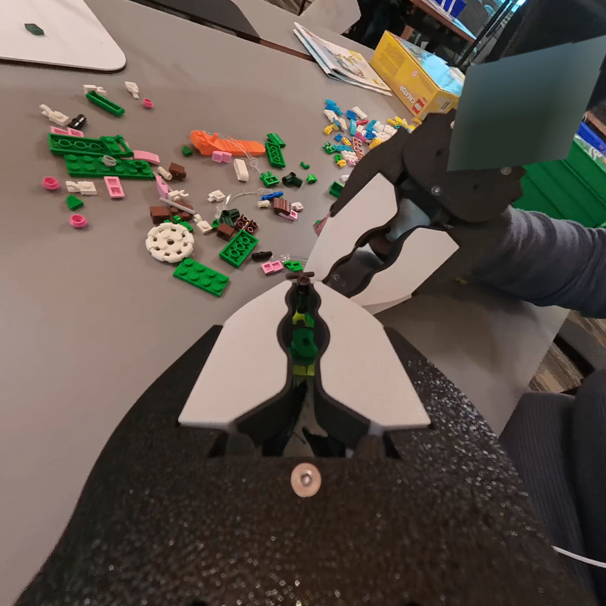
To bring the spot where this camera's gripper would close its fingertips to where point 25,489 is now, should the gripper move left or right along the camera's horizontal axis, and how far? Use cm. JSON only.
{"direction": "left", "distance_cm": 10.9}

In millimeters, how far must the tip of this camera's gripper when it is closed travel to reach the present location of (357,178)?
78

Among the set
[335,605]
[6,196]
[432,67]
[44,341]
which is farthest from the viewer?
[432,67]

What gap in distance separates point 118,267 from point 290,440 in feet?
0.477

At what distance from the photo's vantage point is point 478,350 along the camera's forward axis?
0.271m

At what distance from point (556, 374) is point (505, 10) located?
2140 mm

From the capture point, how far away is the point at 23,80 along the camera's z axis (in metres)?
0.182

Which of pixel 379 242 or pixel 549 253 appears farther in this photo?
pixel 549 253

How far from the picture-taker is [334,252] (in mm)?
156

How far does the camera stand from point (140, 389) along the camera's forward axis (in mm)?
130

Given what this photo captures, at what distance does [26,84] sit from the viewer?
0.594 ft

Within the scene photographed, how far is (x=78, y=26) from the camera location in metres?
0.226

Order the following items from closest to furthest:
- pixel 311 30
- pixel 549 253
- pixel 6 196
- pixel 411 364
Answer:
1. pixel 411 364
2. pixel 6 196
3. pixel 549 253
4. pixel 311 30

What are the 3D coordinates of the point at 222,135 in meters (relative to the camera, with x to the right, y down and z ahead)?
(-0.079, -0.165, 0.250)

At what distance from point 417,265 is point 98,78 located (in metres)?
0.299

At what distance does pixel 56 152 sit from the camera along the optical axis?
0.164m

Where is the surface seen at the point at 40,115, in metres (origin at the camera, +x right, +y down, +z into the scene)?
(-0.181, -0.130, 0.175)

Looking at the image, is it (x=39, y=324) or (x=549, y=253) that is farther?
(x=549, y=253)

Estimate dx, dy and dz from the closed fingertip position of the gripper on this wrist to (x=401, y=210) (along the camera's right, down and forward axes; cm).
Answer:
(7.1, -5.8, 3.9)

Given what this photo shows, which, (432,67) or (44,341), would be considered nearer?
(44,341)

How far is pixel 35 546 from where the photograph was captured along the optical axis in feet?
0.311

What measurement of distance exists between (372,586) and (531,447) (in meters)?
0.290

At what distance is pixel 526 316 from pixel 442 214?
12.06 inches

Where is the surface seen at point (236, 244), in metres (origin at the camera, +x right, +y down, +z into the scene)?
(-0.051, -0.045, 0.193)

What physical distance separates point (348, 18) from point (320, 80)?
261.1 centimetres

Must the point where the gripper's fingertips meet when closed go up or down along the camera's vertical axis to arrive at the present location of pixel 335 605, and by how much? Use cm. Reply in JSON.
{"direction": "down", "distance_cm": 5.3}

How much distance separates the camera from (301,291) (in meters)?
0.138
